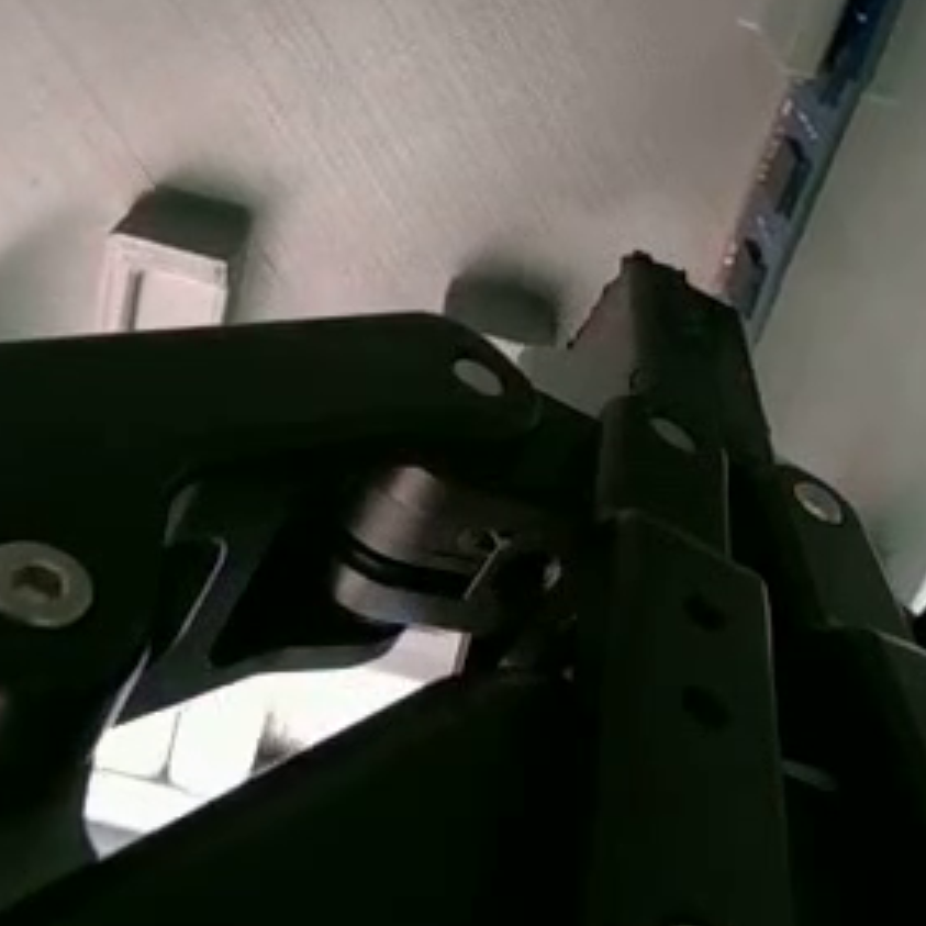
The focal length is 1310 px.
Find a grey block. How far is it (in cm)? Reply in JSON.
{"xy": [176, 242], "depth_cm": 18.2}
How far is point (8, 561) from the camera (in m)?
0.077
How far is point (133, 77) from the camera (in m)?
0.180
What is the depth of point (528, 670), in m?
0.094
